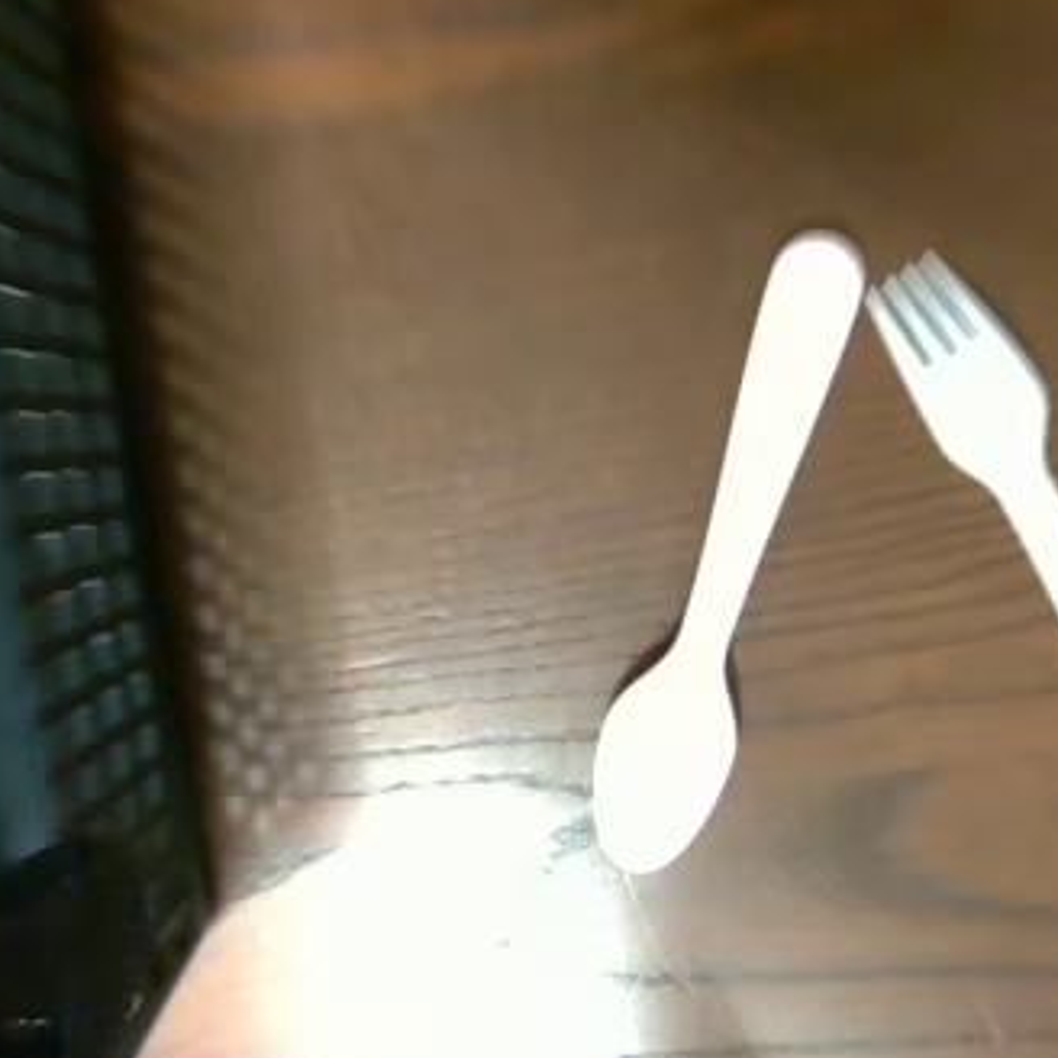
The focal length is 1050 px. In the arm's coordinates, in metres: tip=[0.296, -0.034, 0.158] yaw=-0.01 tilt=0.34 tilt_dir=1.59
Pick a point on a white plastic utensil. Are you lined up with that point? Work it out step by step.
White plastic utensil: at (672, 727)
Where the gripper would land: (639, 623)
Offset right in the image ≈ 0.008 m
Offset up in the image ≈ -0.027 m
Image right, in the arm's axes = (cos(yaw), sin(yaw)) = (cos(-0.01), sin(-0.01)) = (1.000, -0.010)
Image up, in the arm's axes = (-sin(yaw), cos(yaw)) = (0.010, 1.000)
Move = offset right × image right + offset up × image up = 0.008 × (1.000, -0.010) + (-0.027) × (0.010, 1.000) = (0.008, -0.027) m
New position = tip + move = (0.296, -0.034) + (0.008, -0.027) = (0.304, -0.061) m
Distance to move = √(0.008² + (-0.027)²) = 0.028 m
Lined up (within 0.02 m)? 0.028 ≥ 0.02, so no
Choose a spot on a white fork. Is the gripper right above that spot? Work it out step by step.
White fork: at (978, 391)
Where the gripper would land: (639, 623)
Offset right in the image ≈ 0.083 m
Offset up in the image ≈ 0.059 m
Image right, in the arm's axes = (cos(yaw), sin(yaw)) = (cos(-0.01), sin(-0.01)) = (1.000, -0.010)
Image up, in the arm's axes = (-sin(yaw), cos(yaw)) = (0.010, 1.000)
Move = offset right × image right + offset up × image up = 0.083 × (1.000, -0.010) + 0.059 × (0.010, 1.000) = (0.084, 0.058) m
New position = tip + move = (0.296, -0.034) + (0.084, 0.058) = (0.380, 0.024) m
Distance to move = √(0.084² + 0.058²) = 0.102 m
Lined up (within 0.02 m)? 0.102 ≥ 0.02, so no
